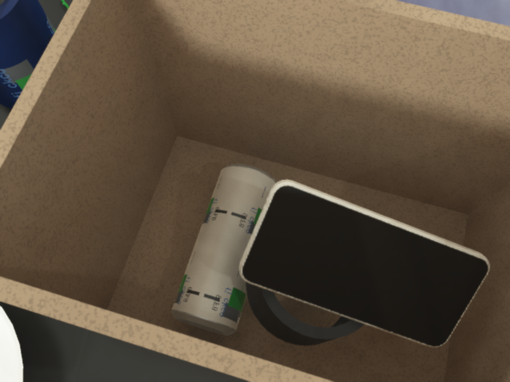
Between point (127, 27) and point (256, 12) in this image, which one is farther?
point (127, 27)

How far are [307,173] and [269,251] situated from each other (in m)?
0.161

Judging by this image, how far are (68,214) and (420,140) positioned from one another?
0.246m

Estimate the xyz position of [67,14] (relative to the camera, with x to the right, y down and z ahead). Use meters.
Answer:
(-0.097, -0.091, 0.247)

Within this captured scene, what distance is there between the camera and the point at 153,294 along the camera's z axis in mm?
410

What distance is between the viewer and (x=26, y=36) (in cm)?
40.2

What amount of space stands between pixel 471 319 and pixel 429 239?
10.6 centimetres

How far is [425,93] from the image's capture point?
0.298 metres

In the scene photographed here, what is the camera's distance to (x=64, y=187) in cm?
27.7

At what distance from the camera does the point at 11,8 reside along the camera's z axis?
14.76 inches

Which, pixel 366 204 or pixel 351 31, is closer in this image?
pixel 351 31

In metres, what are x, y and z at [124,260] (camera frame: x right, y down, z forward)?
(-0.113, 0.060, 0.414)

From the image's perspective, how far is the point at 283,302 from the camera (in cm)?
40.7

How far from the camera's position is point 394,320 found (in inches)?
12.63

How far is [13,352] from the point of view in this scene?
0.370m

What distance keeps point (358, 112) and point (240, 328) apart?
200mm

